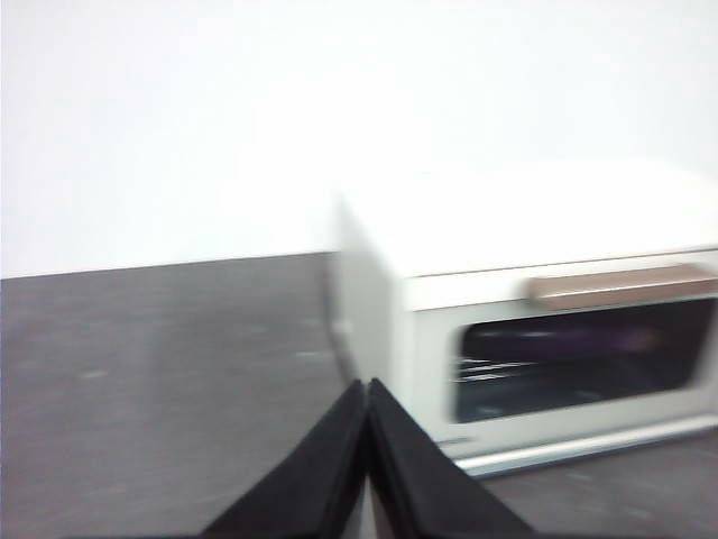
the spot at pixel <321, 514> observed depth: 7 cm.
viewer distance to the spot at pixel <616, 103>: 77 cm.
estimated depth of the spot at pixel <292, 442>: 45 cm.
